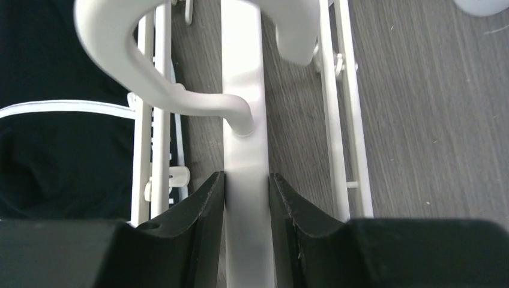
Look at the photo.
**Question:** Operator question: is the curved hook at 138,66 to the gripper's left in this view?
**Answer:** Yep.

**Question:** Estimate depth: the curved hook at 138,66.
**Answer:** 7.3 cm.

